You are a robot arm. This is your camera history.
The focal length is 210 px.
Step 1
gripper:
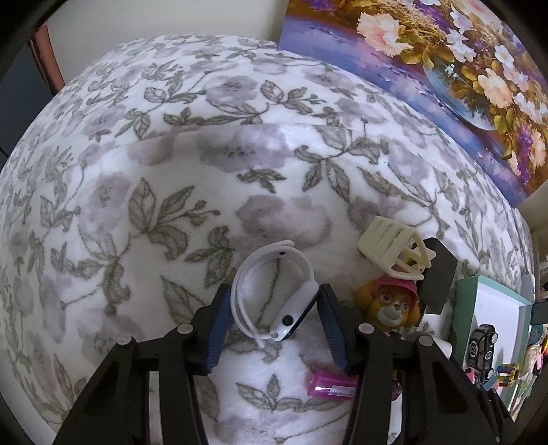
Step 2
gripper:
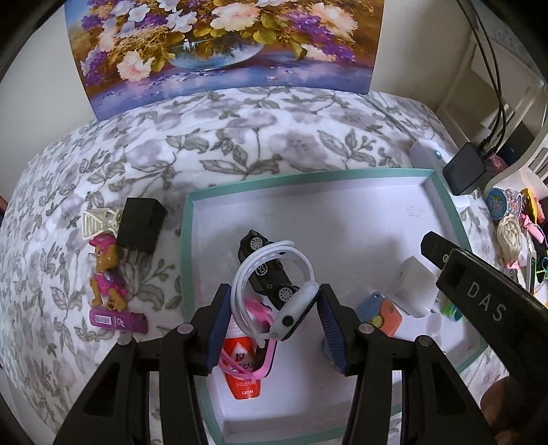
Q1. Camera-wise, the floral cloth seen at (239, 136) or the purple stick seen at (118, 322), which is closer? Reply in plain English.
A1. For the floral cloth seen at (239, 136) versus the purple stick seen at (118, 322), closer to the camera is the purple stick.

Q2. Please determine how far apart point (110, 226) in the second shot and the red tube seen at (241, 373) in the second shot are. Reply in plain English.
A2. The straight-line distance between point (110, 226) in the second shot and the red tube seen at (241, 373) in the second shot is 18.4 centimetres.

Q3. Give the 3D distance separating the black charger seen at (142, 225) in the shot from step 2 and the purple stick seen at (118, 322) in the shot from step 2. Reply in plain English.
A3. The direct distance between the black charger seen at (142, 225) in the shot from step 2 and the purple stick seen at (118, 322) in the shot from step 2 works out to 9.9 centimetres.

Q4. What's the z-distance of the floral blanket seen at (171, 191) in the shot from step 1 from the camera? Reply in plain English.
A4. Judging by eye, the floral blanket seen at (171, 191) in the shot from step 1 is 14.9 centimetres from the camera.

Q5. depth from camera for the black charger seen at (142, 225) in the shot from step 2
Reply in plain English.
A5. Along the camera's viewing axis, the black charger seen at (142, 225) in the shot from step 2 is 17.4 centimetres out.

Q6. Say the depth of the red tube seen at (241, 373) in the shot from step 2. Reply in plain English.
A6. The camera is separated from the red tube seen at (241, 373) in the shot from step 2 by 11.9 centimetres.

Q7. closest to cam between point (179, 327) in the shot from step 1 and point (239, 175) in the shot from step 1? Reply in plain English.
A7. Of point (179, 327) in the shot from step 1 and point (239, 175) in the shot from step 1, the shallower in depth is point (179, 327) in the shot from step 1.

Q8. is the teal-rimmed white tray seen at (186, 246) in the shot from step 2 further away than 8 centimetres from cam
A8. Yes.

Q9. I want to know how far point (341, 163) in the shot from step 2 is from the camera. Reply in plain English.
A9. Measured from the camera, point (341, 163) in the shot from step 2 is 23.2 centimetres away.

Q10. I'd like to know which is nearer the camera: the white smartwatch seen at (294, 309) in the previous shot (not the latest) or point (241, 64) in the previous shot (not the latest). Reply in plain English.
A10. Between the white smartwatch seen at (294, 309) in the previous shot (not the latest) and point (241, 64) in the previous shot (not the latest), the lens is nearest to the white smartwatch seen at (294, 309) in the previous shot (not the latest).

